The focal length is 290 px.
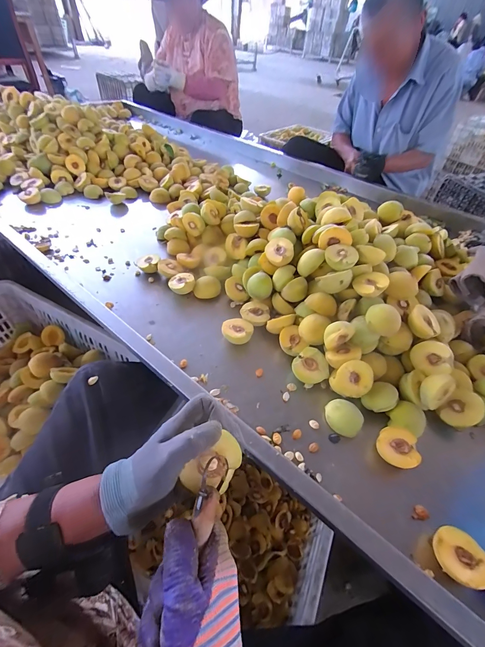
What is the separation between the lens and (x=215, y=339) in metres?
0.585

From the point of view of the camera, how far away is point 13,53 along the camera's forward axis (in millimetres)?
1863

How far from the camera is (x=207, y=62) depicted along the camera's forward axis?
1702 mm

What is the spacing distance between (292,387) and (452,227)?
35.86 inches

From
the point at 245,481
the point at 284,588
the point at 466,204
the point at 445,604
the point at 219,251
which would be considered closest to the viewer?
the point at 445,604

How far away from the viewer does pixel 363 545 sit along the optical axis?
0.327 meters

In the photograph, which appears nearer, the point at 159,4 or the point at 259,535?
the point at 259,535

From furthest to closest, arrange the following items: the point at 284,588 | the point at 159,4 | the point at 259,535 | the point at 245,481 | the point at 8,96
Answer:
the point at 159,4, the point at 8,96, the point at 245,481, the point at 259,535, the point at 284,588

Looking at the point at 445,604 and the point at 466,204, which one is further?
the point at 466,204

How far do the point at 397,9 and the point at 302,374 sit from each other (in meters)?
1.267

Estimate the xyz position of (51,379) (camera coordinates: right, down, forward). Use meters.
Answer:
(-0.444, 0.131, 0.683)

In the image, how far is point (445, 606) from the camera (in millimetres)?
296

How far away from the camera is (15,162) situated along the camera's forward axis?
1006 millimetres

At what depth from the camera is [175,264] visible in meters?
0.708

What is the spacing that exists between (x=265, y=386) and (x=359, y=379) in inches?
6.12

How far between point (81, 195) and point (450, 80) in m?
1.339

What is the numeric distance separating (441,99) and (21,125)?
154.3cm

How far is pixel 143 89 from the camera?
1.795 metres

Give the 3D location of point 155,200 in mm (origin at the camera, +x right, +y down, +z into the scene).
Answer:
(-299, -420, 1006)

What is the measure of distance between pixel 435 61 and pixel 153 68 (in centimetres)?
139.2

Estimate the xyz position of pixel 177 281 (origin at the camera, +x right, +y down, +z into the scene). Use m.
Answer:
(-0.148, -0.096, 0.667)

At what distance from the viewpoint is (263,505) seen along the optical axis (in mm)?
585

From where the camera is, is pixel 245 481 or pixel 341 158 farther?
pixel 341 158
